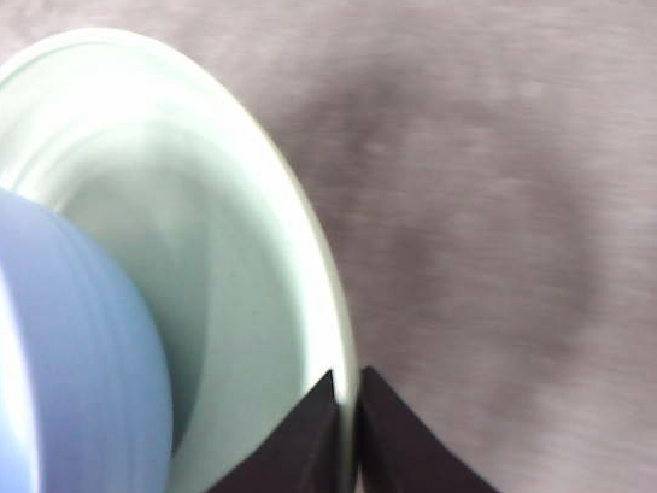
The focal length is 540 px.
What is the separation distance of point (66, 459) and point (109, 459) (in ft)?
0.04

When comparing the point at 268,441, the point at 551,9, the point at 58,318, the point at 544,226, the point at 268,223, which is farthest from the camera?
the point at 551,9

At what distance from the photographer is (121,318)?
133 mm

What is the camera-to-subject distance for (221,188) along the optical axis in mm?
153

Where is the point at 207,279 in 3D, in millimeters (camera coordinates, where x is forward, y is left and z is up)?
(156, 34, -9)

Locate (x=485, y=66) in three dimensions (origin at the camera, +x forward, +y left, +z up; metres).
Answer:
(0.234, -0.068, 0.077)

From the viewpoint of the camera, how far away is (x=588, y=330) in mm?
186

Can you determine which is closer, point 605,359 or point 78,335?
point 78,335

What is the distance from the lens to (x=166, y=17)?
0.37 meters

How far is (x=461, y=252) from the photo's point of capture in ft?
0.71

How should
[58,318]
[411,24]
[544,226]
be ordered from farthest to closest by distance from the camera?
[411,24] → [544,226] → [58,318]

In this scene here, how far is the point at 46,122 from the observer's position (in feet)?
0.60

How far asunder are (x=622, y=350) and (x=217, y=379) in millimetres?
132

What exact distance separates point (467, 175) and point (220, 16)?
201 mm

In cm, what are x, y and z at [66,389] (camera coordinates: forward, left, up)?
(11.1, 5.2, -2.9)

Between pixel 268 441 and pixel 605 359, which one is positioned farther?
pixel 605 359

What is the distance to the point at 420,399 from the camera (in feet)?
0.69

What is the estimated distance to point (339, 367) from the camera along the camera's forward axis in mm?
107

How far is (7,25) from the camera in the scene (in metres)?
0.49

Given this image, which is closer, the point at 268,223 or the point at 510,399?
the point at 268,223

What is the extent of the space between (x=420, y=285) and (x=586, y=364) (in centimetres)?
6.8

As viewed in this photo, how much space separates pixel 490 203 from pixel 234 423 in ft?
0.43

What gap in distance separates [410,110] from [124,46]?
0.424 ft
